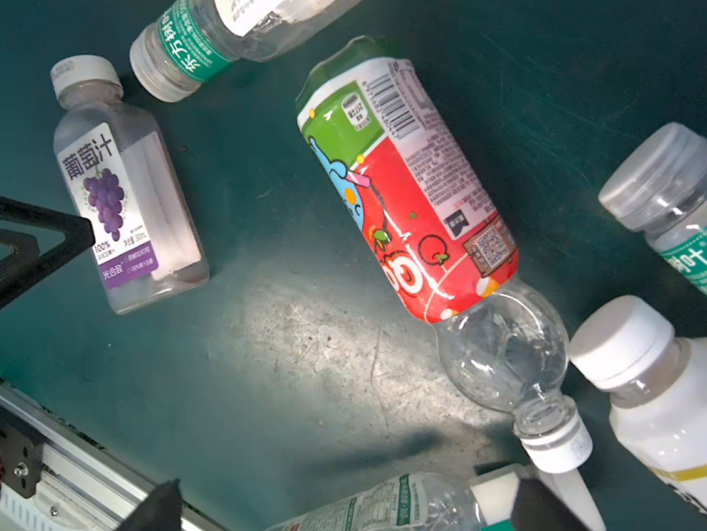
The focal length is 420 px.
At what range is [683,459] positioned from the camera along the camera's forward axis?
17.5 centimetres

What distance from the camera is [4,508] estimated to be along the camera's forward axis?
0.44m

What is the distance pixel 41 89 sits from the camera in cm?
32.4

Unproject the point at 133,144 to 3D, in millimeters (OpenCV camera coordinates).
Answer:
(-141, -72, 265)

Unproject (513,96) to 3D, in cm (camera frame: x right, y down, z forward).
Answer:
(8.2, -8.1, 22.5)

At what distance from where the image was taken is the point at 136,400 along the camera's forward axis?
1.140 ft

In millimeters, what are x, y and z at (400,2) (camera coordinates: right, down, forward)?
(25, -133, 234)

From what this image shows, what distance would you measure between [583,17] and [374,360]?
0.667 ft

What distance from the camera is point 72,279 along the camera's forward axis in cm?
35.2

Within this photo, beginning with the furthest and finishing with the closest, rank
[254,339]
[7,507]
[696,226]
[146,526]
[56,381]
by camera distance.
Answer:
[7,507] > [56,381] > [254,339] > [696,226] > [146,526]

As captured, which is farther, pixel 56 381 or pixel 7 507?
pixel 7 507

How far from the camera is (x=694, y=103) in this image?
204mm

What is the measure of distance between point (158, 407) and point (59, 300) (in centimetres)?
12.9

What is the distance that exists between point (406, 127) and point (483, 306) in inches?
3.28

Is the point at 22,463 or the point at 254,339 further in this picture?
the point at 22,463

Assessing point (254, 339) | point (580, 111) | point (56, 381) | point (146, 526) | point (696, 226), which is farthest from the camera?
point (56, 381)

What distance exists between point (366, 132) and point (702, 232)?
5.42 inches

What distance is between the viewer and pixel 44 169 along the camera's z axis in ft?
1.11

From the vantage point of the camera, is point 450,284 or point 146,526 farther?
point 450,284

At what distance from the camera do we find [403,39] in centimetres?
23.6

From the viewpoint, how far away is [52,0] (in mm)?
305

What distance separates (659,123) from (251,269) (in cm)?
23.9

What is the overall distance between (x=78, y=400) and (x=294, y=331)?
24.3 centimetres
